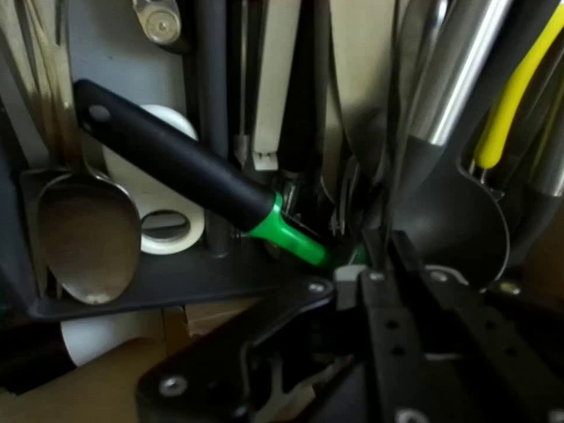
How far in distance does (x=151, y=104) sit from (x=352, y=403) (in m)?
0.182

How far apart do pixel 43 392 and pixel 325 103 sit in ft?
0.823

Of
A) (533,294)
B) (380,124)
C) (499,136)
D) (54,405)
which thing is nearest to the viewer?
(533,294)

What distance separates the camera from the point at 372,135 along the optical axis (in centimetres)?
22.9

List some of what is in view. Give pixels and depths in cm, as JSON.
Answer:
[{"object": "green collar", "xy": [289, 236], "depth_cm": 24.0}, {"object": "large metal spoon", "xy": [90, 235], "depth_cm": 23.9}, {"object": "black ladle", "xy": [452, 229], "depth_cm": 26.5}, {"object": "fork", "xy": [343, 202], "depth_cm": 25.6}]

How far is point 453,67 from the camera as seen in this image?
193mm

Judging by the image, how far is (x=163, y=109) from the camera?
8.61 inches

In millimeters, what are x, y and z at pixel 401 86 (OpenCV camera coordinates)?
(57, -60, 204)

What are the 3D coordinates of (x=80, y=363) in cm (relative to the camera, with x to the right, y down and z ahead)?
(-13.5, 10.2, 29.6)

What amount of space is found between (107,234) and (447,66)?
0.194 meters

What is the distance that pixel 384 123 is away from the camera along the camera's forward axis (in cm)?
22.5

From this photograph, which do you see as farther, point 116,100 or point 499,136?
point 499,136

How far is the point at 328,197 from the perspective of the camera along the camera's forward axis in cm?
25.3

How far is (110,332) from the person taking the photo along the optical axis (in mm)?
300

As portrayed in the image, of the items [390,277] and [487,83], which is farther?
[487,83]

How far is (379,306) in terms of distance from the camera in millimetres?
106

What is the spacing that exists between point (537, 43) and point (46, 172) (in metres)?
0.252

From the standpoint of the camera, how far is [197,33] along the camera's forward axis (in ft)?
0.627
